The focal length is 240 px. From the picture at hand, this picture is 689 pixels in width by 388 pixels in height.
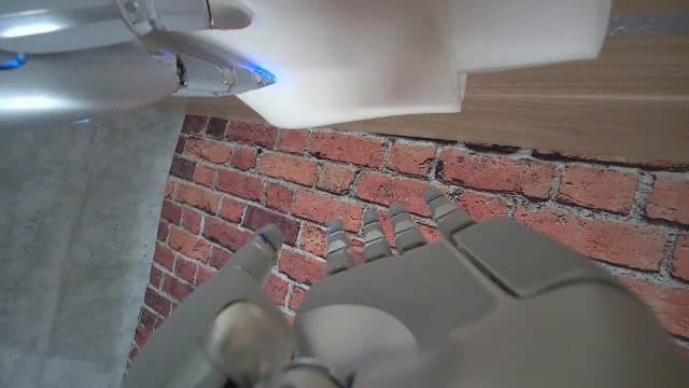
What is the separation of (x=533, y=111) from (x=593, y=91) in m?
0.060

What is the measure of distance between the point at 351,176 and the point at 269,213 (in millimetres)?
240

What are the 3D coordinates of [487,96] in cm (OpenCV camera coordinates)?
(17.8, -11.5, 28.8)

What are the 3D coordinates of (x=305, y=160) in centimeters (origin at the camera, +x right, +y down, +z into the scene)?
(-8.5, -9.3, 59.6)

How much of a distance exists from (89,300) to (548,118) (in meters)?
1.192

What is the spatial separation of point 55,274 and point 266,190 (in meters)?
0.635

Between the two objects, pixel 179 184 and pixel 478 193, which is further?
pixel 179 184

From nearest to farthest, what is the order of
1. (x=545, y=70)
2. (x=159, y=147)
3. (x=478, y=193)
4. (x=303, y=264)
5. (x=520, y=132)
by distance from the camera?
1. (x=545, y=70)
2. (x=520, y=132)
3. (x=478, y=193)
4. (x=303, y=264)
5. (x=159, y=147)

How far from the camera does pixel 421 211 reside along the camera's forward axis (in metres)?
0.472

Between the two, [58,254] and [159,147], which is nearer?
[58,254]

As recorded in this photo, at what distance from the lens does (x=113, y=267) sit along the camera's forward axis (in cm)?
78.2

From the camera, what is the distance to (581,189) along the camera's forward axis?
1.229 feet

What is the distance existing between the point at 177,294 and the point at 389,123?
778 mm

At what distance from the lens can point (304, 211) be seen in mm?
584

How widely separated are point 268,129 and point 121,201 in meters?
0.549

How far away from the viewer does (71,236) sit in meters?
0.682

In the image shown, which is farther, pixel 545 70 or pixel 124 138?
pixel 124 138

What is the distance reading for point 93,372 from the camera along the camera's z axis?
787mm

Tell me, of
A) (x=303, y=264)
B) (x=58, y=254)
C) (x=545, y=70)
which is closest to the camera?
(x=545, y=70)

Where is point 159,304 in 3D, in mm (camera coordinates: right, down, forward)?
(-581, 308, 774)

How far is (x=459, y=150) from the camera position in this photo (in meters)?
0.453

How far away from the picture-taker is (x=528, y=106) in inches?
11.21

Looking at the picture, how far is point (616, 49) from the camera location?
18.4 cm
